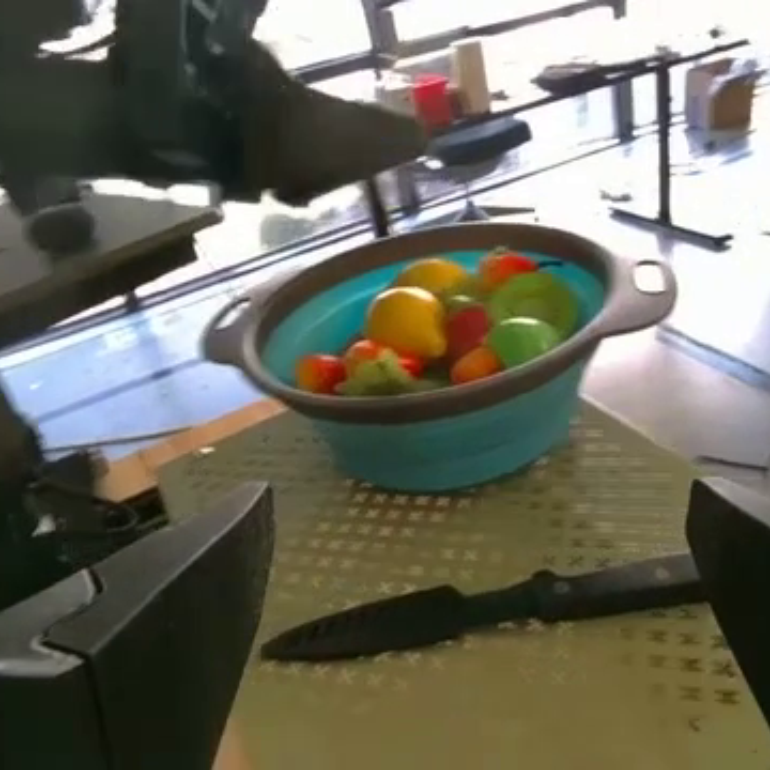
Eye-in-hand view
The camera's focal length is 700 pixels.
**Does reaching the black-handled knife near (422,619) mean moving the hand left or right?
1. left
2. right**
1.

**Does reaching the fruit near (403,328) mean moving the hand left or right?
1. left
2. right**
1.

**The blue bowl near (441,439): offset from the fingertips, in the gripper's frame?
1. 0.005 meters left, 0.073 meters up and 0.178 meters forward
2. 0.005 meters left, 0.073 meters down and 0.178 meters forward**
2.

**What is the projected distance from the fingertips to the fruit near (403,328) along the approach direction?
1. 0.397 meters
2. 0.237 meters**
2.

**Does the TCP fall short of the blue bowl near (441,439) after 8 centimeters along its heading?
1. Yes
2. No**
1.

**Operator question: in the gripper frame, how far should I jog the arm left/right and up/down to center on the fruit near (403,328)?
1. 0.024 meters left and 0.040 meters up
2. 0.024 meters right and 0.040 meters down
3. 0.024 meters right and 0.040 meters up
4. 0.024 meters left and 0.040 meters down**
4.

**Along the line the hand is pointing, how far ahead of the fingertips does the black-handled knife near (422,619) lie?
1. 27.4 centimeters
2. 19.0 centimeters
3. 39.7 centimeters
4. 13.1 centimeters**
4.

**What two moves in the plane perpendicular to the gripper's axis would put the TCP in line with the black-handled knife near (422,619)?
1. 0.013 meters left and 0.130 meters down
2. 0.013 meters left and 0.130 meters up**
1.

